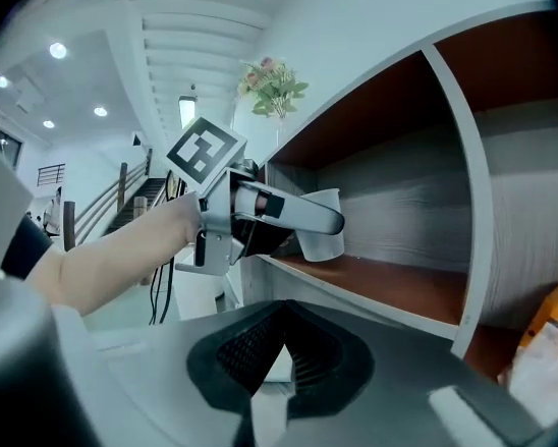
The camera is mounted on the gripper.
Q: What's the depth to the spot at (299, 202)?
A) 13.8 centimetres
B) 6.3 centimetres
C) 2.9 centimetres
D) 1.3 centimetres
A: A)
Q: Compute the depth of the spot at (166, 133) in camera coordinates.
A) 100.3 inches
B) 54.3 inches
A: A)
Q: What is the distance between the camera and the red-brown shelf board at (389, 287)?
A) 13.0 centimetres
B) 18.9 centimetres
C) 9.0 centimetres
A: A)
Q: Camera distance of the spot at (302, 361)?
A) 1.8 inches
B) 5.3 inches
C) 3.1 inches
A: C)
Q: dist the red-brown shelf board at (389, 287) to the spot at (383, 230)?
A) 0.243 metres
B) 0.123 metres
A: B)
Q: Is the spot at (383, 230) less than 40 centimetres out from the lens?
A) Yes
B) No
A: A)
